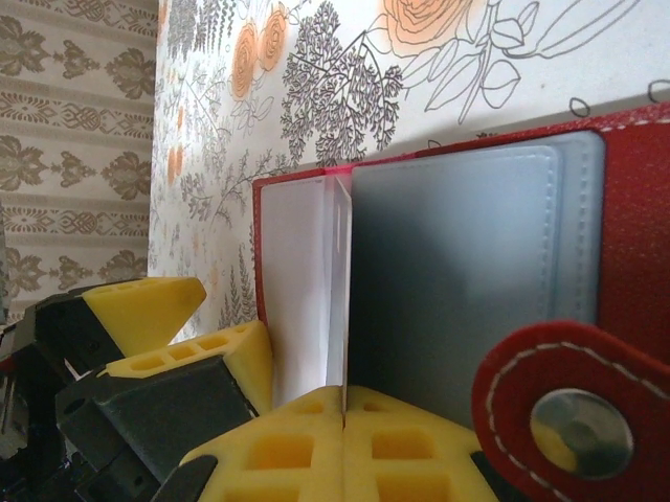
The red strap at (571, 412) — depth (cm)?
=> About 4.5 cm
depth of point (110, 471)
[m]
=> About 0.121 m
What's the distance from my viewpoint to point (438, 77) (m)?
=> About 0.099 m
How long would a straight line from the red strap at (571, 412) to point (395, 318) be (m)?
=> About 0.051 m
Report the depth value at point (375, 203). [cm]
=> About 10.0 cm
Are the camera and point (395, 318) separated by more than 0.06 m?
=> Yes
